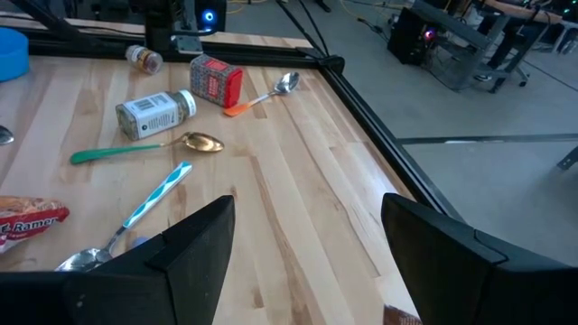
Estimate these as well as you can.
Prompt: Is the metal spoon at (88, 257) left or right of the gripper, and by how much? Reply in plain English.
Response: The lateral offset of the metal spoon at (88, 257) from the gripper fingertips is 206 mm to the left.

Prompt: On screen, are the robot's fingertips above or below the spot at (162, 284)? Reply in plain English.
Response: The robot's fingertips appear above the spot at (162, 284) in the frame.

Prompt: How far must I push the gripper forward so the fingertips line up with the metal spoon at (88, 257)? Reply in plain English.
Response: Projected onto the approach axis, the distance from the fingertips to the metal spoon at (88, 257) comes to 137 mm.

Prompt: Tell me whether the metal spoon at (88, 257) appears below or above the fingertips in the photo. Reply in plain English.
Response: In the photo, the metal spoon at (88, 257) is below the fingertips.

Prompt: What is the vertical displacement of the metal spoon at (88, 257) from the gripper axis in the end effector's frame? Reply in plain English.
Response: Aligning the fingers with the metal spoon at (88, 257), as seen in the wrist camera, takes a vertical move of 134 mm down.

